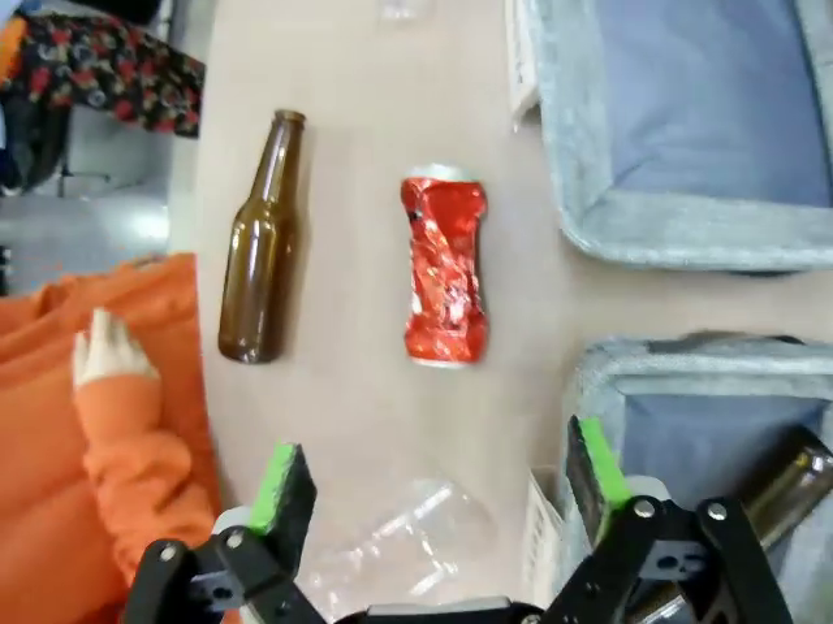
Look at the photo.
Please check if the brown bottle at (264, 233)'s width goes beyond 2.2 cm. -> yes
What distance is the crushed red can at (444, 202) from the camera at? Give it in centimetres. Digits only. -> 28.2
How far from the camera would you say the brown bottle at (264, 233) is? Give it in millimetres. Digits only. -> 328
